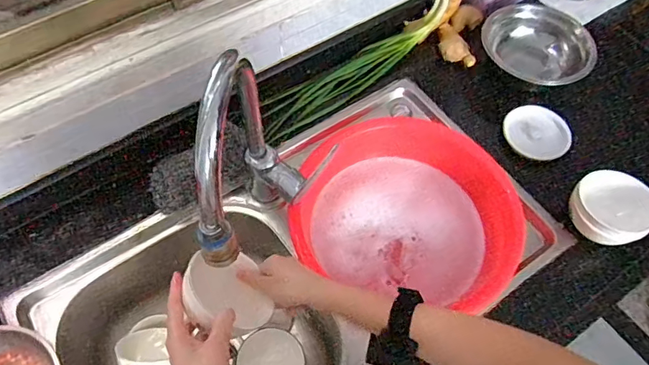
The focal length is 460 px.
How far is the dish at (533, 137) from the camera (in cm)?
78.5
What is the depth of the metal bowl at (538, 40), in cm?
84.6
